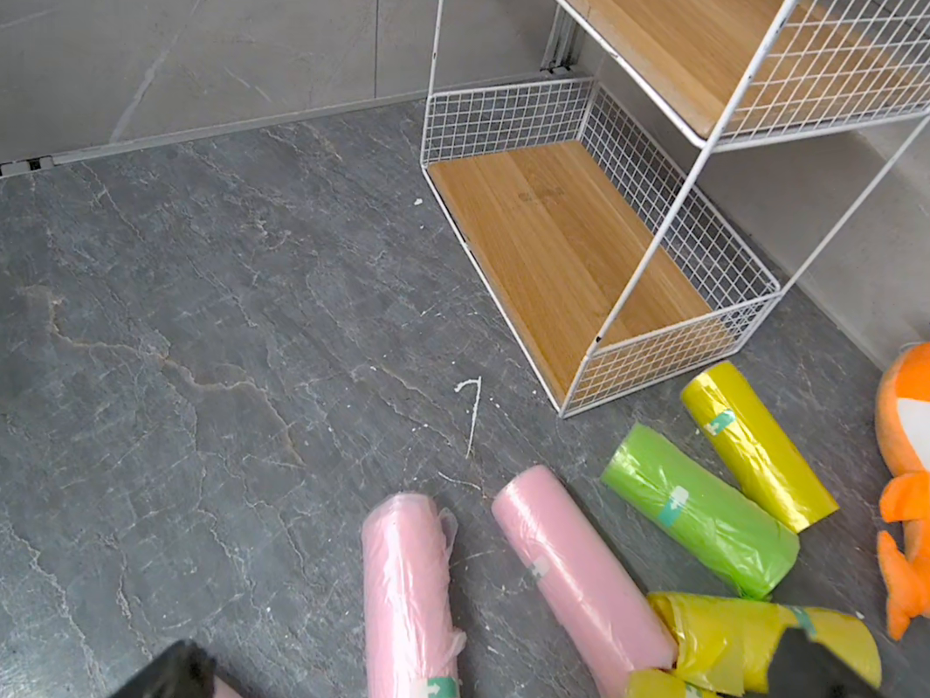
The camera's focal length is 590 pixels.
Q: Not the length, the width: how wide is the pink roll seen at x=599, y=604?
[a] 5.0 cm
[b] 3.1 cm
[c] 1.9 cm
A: [a] 5.0 cm
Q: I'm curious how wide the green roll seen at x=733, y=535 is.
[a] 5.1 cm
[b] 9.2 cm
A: [a] 5.1 cm
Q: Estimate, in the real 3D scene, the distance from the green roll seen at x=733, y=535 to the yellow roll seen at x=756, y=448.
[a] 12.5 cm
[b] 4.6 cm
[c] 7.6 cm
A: [c] 7.6 cm
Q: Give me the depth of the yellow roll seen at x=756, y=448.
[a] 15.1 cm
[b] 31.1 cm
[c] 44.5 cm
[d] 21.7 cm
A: [c] 44.5 cm
